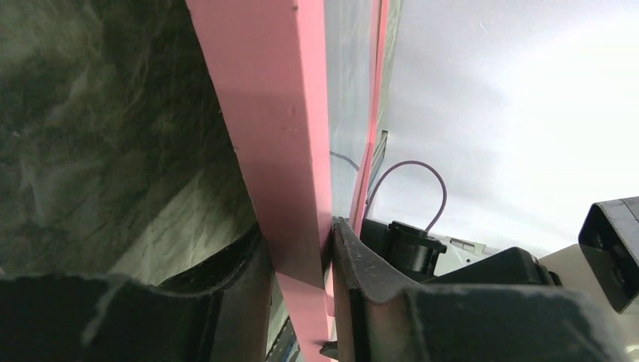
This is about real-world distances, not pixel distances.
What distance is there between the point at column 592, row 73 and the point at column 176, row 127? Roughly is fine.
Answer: about 678 mm
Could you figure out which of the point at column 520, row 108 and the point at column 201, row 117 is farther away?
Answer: the point at column 520, row 108
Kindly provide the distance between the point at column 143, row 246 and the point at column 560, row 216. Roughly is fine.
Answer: about 830 mm
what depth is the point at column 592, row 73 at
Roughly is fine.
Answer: about 541 mm
